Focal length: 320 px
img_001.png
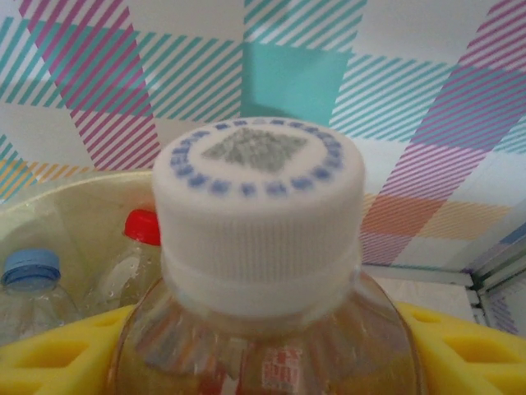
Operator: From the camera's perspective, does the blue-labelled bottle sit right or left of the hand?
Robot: left
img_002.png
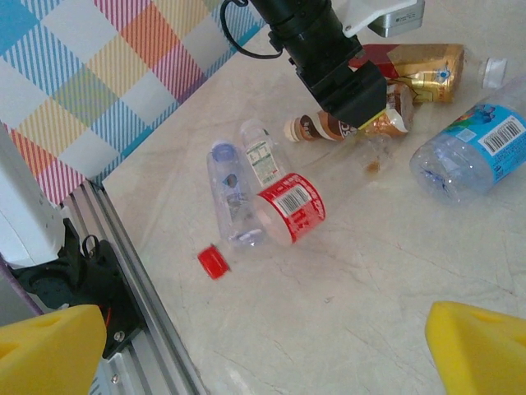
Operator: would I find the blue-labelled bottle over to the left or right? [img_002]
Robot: right
